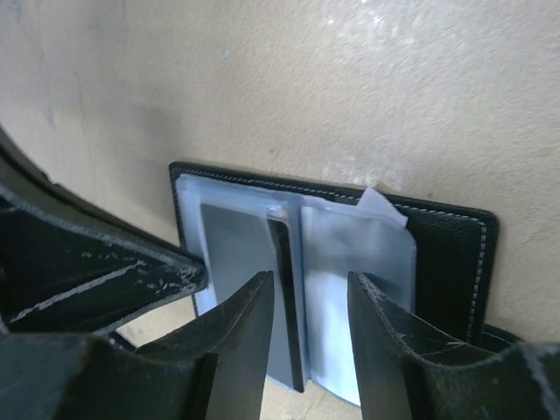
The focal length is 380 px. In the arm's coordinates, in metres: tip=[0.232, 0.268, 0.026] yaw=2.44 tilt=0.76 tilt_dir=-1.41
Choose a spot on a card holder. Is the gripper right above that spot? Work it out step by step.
Card holder: pixel (455, 231)
Spot straight below the gripper: (330, 268)
Error right in the picture ≈ 0.048 m
Error up in the picture ≈ 0.028 m
Picture right, in the arm's axes = (cos(yaw), sin(yaw)) = (cos(2.44), sin(2.44)) = (-0.764, 0.645)
Picture up, in the arm's axes = (-sin(yaw), cos(yaw)) = (-0.645, -0.764)
Move = error right * picture right + error up * picture up = 0.048 * (-0.764, 0.645) + 0.028 * (-0.645, -0.764) = (-0.055, 0.010) m
Target = tip + move = (0.232, 0.268) + (-0.055, 0.010) = (0.177, 0.278) m
Distance to move = sqrt((-0.055)^2 + 0.010^2) = 0.056 m
Lined up (within 0.02 m)? 0.056 >= 0.02, so no
